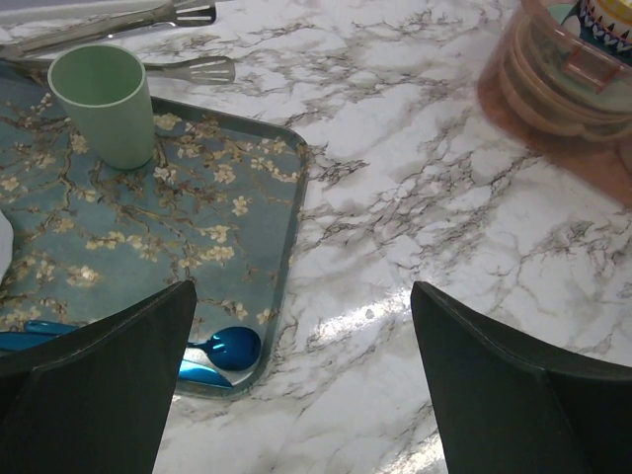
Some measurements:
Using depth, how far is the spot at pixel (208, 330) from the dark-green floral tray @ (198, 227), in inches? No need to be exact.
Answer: About 4 inches
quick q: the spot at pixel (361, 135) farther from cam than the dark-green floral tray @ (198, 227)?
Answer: Yes
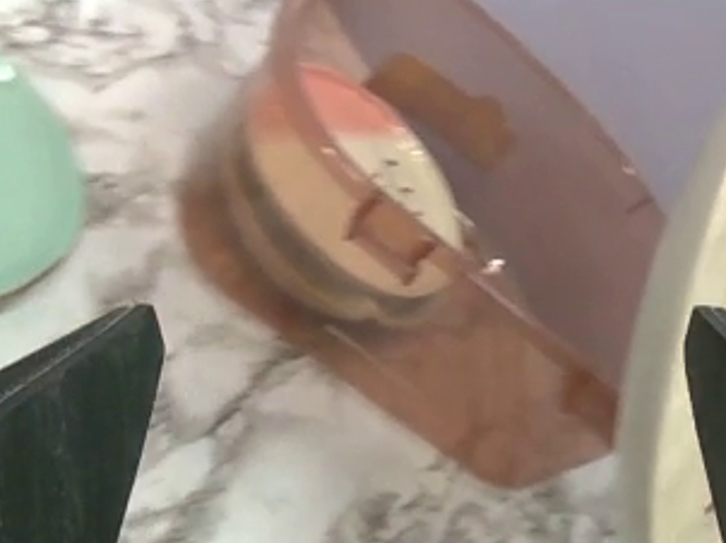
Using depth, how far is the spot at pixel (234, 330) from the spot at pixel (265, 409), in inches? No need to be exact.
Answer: About 2 inches
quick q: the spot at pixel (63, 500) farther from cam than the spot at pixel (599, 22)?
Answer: No
